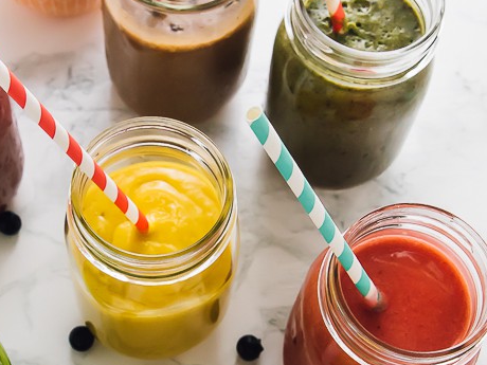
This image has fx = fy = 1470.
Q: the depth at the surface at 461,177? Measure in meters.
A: approximately 0.80 meters
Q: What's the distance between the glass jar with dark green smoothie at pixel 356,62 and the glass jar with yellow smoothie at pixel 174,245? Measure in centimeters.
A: approximately 12 centimeters
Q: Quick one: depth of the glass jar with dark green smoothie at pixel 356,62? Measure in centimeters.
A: approximately 70 centimeters
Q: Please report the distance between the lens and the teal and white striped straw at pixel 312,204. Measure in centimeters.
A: approximately 62 centimeters
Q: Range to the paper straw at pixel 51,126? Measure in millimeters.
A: approximately 625 millimeters
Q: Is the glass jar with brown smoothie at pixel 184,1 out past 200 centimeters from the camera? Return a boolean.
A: false
